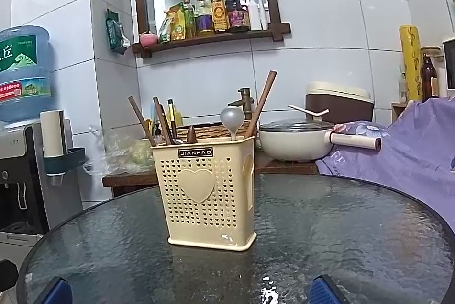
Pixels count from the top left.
how wide is the pale slatted holder, more than 21 cm?
A) No
B) Yes
Answer: A)
When you look at this picture and think about how far things are from the camera, which would you say is nearer, the pot at 286,141 or the metal spoon at 233,115?
A) the pot
B) the metal spoon
Answer: B)
